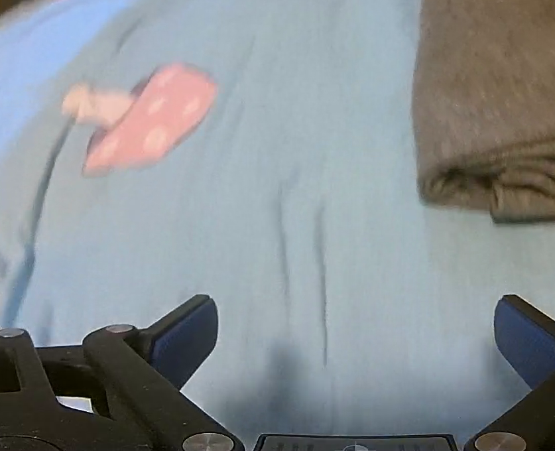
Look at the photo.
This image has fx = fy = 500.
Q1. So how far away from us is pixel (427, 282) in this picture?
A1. 0.23 m

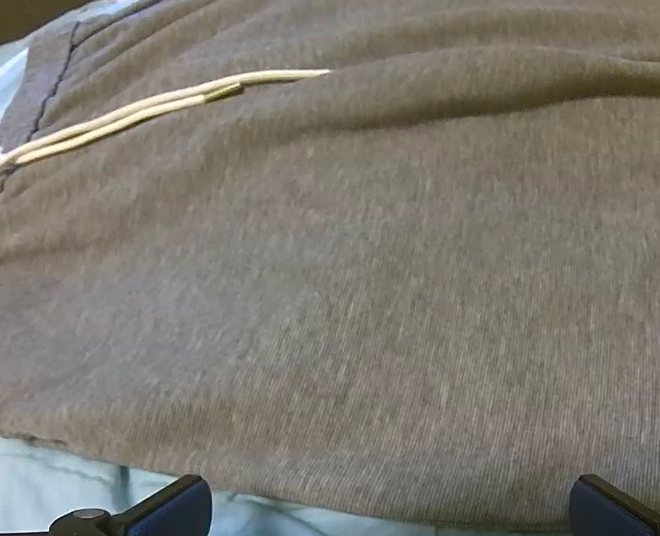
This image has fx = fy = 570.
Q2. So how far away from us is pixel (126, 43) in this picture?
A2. 0.38 m

